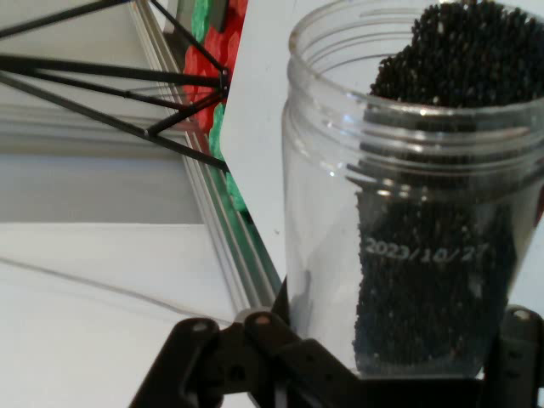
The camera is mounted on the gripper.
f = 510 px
**Which sits in front relative to the camera, the surface at 236,139 or the surface at 279,88?**
the surface at 279,88

**Work out how far the surface at 195,171 is from the camera's viewpoint. Use cm.**
108.9 centimetres

**Who is nearer to the camera, the surface at 54,18 or the surface at 274,74?**
the surface at 274,74

**what is distance of the surface at 87,94 to the camera
Use cm.**
120.7 centimetres

**Is the camera more than 53 centimetres away from the surface at 84,218?**
yep

**Distance, the surface at 274,74 to the surface at 195,171? Use cm.**
44.5 centimetres

